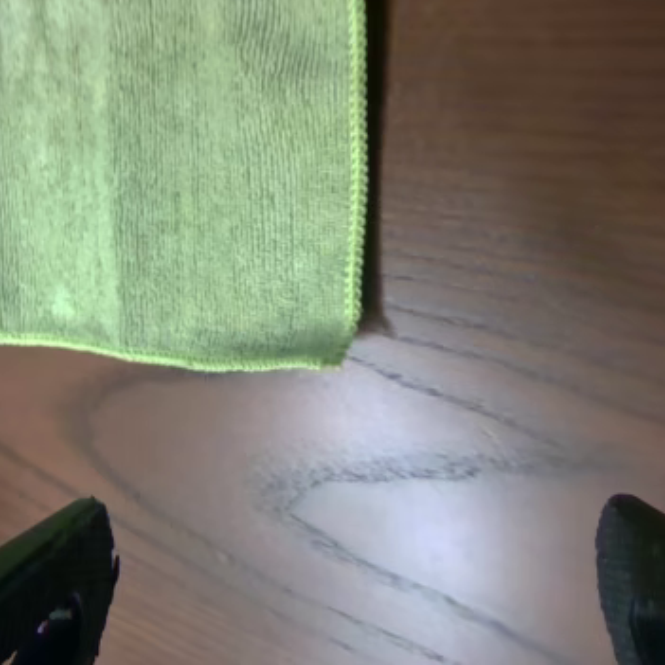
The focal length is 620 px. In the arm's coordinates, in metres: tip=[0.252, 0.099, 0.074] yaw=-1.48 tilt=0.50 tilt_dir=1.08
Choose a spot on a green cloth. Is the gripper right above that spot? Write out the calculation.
Green cloth: at (80, 143)
Going straight down, the gripper lands at: (476, 400)
Gap right in the picture ≈ -0.143 m
Gap up in the picture ≈ 0.076 m
Picture right, in the arm's axes = (cos(yaw), sin(yaw)) = (cos(-1.48), sin(-1.48)) = (0.091, -0.996)
Picture up, in the arm's axes = (-sin(yaw), cos(yaw)) = (0.996, 0.091)
Move = gap right × picture right + gap up × picture up = -0.143 × (0.091, -0.996) + 0.076 × (0.996, 0.091) = (0.063, 0.149) m
Goal = tip + move = (0.252, 0.099) + (0.063, 0.149) = (0.315, 0.248) m
Length of the move = √(0.063² + 0.149²) = 0.162 m
Lined up (within 0.02 m)? 0.162 ≥ 0.02, so no
